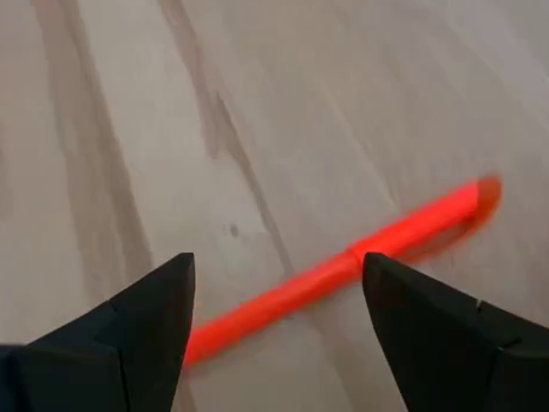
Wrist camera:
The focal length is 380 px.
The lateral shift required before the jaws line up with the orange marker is 0.060 meters right.
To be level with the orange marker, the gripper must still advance 0.027 meters.
